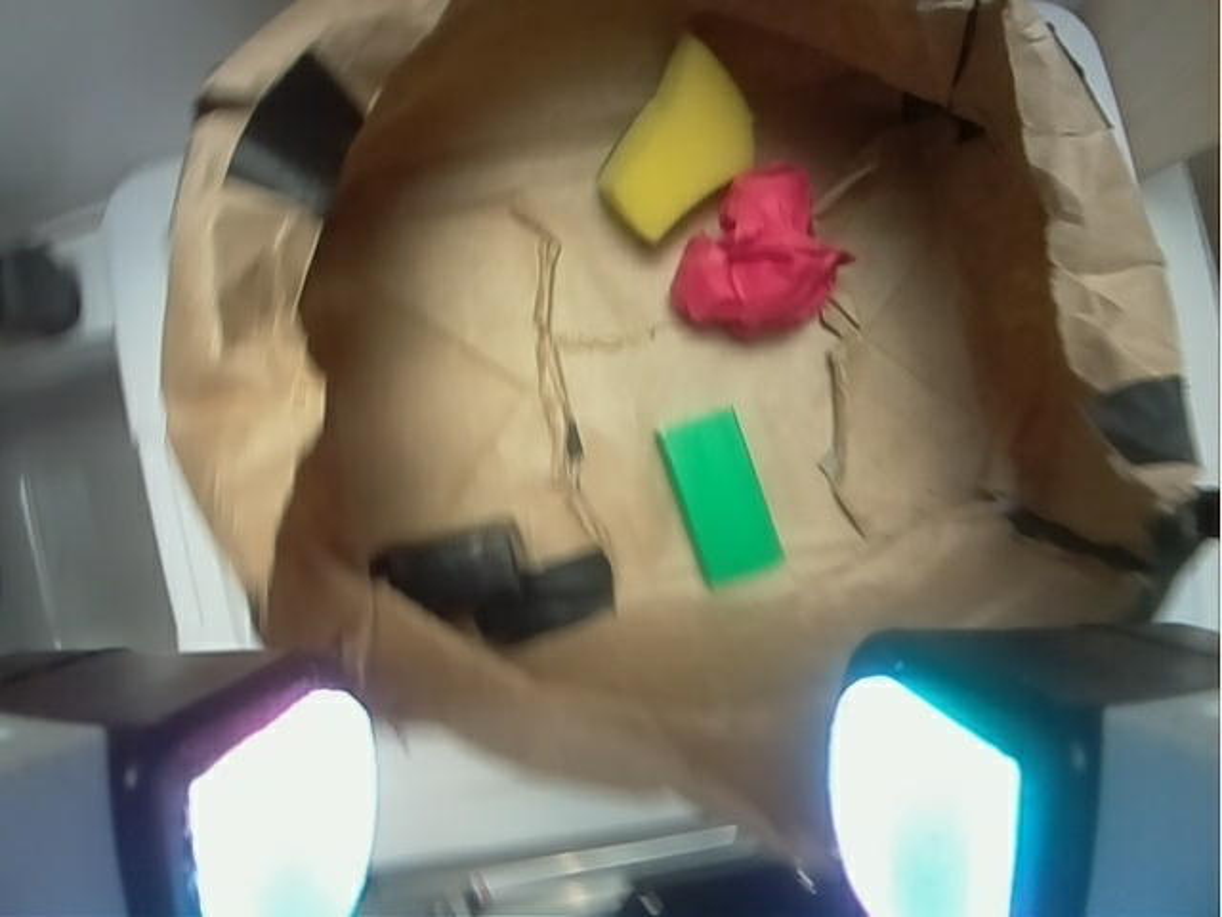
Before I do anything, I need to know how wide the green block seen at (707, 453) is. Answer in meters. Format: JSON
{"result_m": 0.030}

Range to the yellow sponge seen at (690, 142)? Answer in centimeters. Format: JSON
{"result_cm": 21.1}

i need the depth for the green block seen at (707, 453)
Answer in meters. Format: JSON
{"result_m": 0.229}

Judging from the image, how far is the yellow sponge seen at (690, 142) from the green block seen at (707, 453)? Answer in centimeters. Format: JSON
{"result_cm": 10.8}

